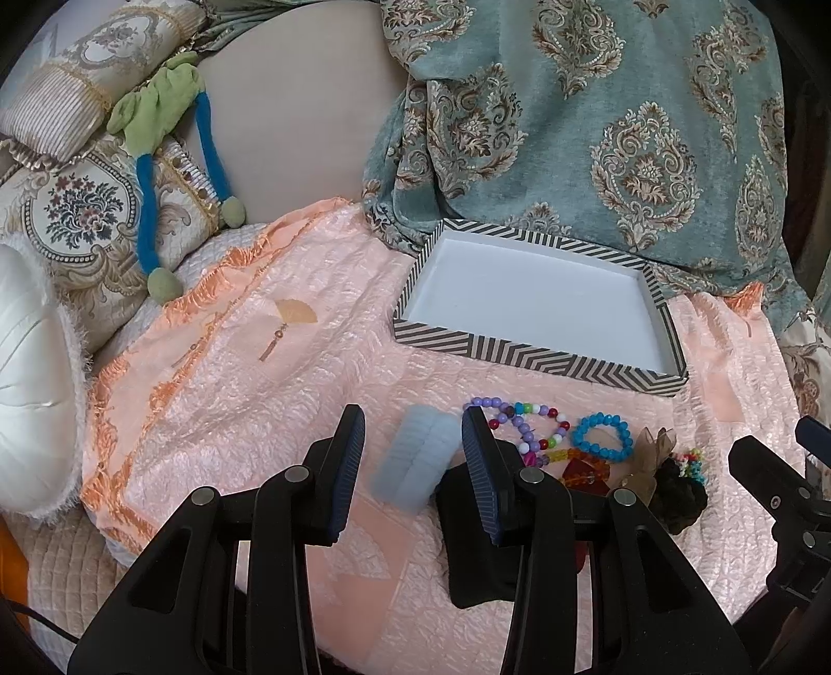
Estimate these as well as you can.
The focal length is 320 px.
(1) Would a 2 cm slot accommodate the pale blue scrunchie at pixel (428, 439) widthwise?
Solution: no
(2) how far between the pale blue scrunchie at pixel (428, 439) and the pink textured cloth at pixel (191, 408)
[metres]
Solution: My estimate is 0.253 m.
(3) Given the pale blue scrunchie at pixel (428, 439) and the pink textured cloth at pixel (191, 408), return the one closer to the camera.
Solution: The pale blue scrunchie, I think.
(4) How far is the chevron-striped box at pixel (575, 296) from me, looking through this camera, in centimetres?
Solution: Roughly 37.9 cm from the viewpoint.
